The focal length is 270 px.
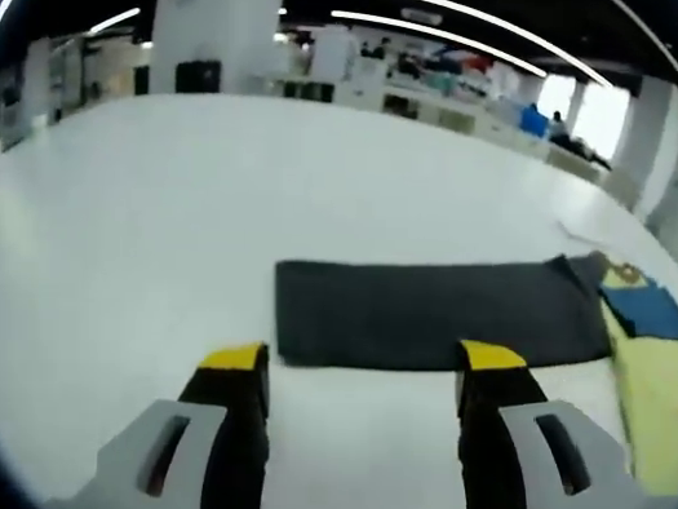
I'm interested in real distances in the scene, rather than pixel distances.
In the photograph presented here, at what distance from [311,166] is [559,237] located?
0.40m

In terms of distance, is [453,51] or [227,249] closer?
[227,249]

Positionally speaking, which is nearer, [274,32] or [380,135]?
[380,135]

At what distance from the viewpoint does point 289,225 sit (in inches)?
10.10

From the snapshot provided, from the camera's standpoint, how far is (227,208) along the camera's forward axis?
0.27 meters

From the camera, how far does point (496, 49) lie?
152.37 inches

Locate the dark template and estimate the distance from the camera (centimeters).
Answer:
[433,311], 19.2 centimeters

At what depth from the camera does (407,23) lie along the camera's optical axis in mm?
3987

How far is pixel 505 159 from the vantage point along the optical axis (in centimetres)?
64.4

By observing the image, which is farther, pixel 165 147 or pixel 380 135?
pixel 380 135

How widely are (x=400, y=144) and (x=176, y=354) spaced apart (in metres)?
0.55

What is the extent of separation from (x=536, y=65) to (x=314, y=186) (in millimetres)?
6829

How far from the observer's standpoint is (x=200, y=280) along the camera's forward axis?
0.19 metres

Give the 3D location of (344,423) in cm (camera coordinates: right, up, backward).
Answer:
(0.1, -8.9, -12.5)

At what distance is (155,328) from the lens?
147mm

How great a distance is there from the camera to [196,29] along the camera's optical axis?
1.47m

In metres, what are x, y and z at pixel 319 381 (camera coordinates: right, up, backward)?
(-0.012, -0.072, -0.143)

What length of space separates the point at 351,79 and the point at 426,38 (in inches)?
164.91
